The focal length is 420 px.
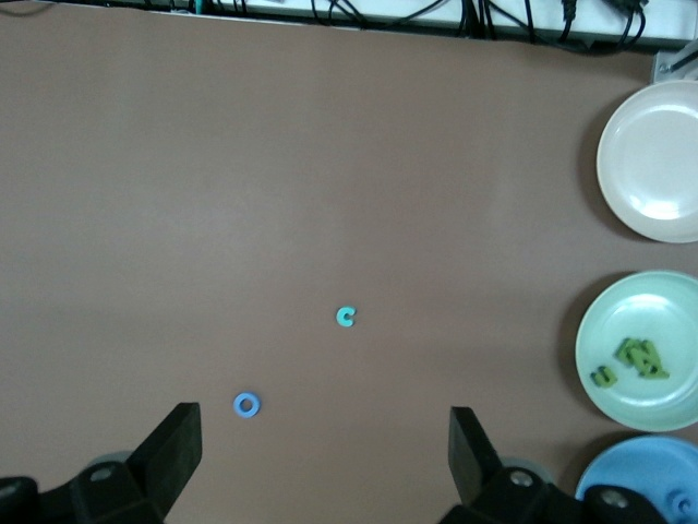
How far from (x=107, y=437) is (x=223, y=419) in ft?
0.529

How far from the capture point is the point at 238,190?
0.555m

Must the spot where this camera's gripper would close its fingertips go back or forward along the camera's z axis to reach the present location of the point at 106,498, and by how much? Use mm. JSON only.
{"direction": "back", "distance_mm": 70}

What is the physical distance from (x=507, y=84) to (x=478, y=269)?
24.0 centimetres

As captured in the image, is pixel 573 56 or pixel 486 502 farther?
pixel 573 56

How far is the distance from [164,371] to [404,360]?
12.59 inches

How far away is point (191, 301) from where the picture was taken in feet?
1.836

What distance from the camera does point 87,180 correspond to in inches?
22.10

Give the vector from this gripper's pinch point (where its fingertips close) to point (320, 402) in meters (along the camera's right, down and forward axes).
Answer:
(-0.032, 0.116, 0.392)

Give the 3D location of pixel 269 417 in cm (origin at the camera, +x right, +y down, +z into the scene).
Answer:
(-10.9, 20.0, 55.9)

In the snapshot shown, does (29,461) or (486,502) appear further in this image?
(29,461)

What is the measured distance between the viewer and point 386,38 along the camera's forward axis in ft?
1.788

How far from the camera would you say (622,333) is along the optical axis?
0.536 m

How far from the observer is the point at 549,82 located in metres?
0.539

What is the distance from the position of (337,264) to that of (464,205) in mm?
180

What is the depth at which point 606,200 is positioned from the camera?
0.523 meters

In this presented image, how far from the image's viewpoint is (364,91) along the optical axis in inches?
21.55

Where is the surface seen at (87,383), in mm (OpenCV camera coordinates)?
(-358, 158, 566)

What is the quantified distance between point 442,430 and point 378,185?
33.1 cm

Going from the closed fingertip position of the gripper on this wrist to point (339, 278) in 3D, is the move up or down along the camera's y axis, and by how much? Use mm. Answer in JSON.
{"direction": "up", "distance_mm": 46}

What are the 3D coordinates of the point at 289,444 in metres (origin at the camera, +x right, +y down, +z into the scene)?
(-0.083, 0.236, 0.559)

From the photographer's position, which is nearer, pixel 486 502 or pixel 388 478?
pixel 486 502

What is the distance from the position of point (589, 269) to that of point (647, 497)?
0.985 ft

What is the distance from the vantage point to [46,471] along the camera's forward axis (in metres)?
0.571

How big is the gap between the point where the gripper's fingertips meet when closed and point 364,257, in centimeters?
39.5
